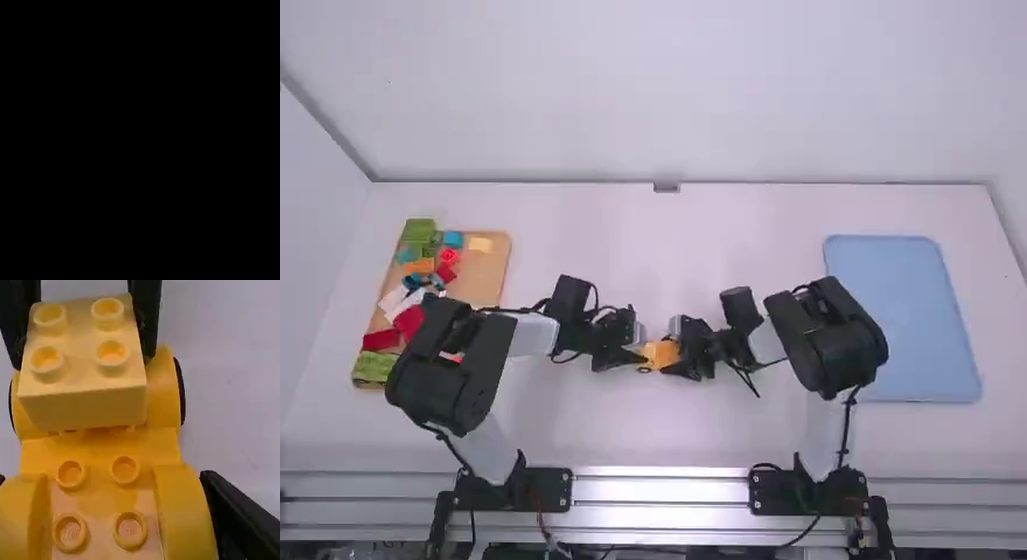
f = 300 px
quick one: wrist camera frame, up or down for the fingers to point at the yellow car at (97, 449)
Up in the wrist-cam view.
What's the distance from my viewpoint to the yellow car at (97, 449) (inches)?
3.8 in, roughly.
